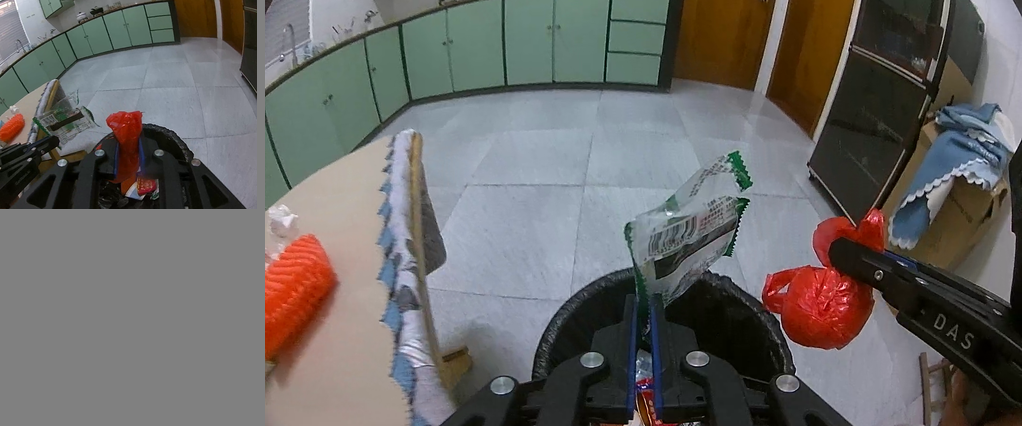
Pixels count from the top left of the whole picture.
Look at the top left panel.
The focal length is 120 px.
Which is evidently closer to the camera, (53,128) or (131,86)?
(53,128)

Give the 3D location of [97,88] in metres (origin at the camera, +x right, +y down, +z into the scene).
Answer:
(-0.340, -0.170, 1.279)

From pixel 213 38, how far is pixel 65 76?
295.7 cm

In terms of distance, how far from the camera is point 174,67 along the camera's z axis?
119.1cm

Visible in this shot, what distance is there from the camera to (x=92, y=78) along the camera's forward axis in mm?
1507

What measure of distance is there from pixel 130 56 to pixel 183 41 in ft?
3.299

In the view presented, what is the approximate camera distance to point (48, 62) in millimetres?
1671

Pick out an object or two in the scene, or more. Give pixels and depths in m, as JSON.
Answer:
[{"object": "red plastic bag", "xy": [127, 129], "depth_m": 0.099}, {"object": "bin", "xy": [177, 141], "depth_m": 0.335}]

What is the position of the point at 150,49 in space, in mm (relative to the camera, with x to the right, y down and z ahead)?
(355, -871, 1745)

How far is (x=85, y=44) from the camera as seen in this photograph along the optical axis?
205.5 centimetres

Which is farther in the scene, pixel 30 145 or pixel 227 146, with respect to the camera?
pixel 227 146

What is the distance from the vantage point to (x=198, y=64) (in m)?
1.116

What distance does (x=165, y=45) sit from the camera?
172.7 cm

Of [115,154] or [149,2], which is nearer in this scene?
[115,154]

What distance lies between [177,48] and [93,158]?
187.9 cm

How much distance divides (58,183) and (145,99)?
0.922m

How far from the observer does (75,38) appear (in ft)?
6.550

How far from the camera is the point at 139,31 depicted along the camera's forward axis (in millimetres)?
1681
